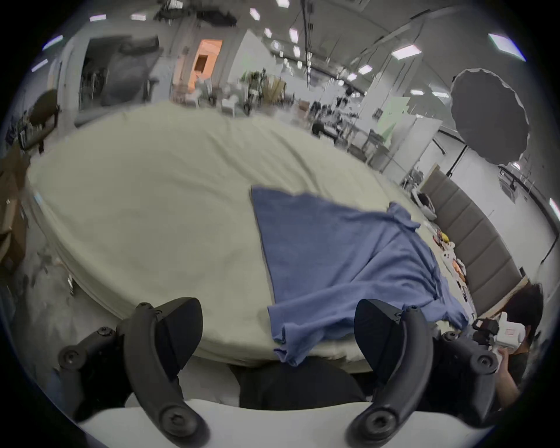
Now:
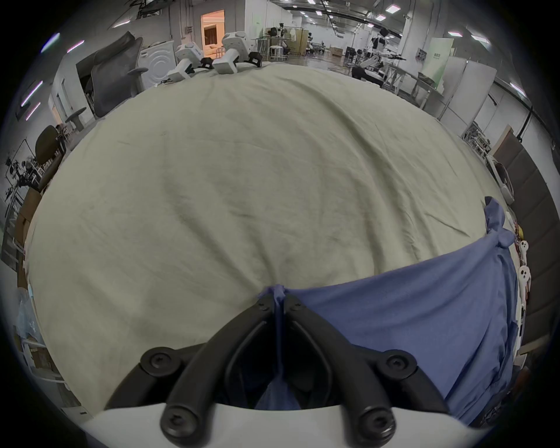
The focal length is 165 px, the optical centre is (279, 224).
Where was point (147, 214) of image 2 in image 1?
[228, 168]
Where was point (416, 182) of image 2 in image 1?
[334, 186]
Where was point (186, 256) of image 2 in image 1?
[252, 182]
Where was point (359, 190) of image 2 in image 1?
[307, 182]
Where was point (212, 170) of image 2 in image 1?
[253, 164]
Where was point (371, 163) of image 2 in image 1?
[312, 176]
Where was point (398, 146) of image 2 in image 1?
[328, 174]
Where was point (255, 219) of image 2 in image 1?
[273, 179]
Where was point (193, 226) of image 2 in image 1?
[252, 176]
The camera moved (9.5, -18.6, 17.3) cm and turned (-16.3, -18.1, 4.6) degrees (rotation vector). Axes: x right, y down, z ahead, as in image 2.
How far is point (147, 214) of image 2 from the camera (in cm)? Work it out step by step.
Match in image 1: (228, 168)
Lens distortion: too large to triangulate
Depth ≈ 11.5 cm
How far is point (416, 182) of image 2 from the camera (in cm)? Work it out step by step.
Match in image 1: (334, 186)
Lens distortion: too large to triangulate
Depth ≈ 15.8 cm
